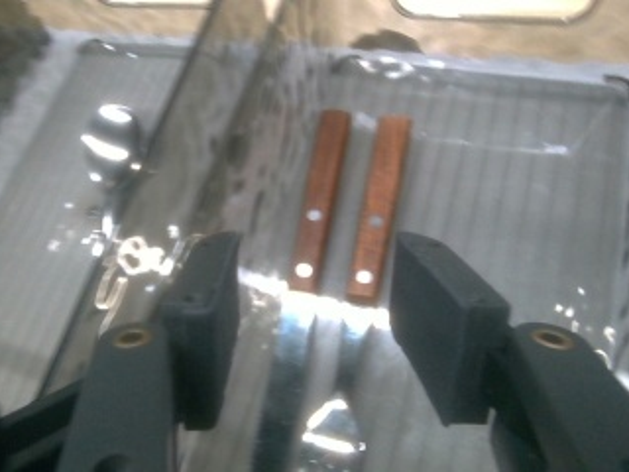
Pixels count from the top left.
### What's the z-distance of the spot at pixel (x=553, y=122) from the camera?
22.3 cm

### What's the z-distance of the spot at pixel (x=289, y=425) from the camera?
17.9 cm

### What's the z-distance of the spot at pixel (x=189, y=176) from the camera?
18.1 cm

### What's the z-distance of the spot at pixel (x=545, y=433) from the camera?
5.6 cm

